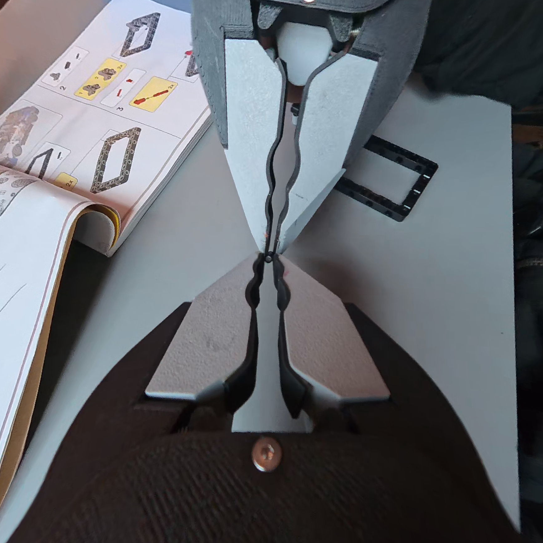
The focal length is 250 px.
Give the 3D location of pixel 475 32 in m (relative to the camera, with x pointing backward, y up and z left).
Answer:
(-0.183, 0.168, -0.144)

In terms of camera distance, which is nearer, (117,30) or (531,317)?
(531,317)

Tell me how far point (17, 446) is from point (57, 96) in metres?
0.305

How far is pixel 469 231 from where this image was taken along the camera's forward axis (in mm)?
184

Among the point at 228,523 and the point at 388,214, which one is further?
the point at 388,214

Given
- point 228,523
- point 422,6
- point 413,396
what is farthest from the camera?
point 422,6

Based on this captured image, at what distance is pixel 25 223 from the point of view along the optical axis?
0.160m

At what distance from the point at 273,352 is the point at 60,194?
17.5cm

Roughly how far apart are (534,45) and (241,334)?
0.935 ft

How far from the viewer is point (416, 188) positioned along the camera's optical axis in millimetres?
191

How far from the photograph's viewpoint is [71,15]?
0.306 metres

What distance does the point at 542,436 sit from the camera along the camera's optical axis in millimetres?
133

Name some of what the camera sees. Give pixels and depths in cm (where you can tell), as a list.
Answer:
- small black pin (268, 257)
- white table (407, 336): 16.2 cm
- open instruction booklet (77, 132): 23.4 cm

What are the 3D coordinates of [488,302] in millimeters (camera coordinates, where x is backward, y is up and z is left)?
(-166, -21, -144)

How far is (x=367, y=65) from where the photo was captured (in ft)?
0.339

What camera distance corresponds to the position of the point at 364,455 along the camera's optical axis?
4.9 cm

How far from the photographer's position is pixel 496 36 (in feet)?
0.602

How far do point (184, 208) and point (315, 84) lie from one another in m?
0.136
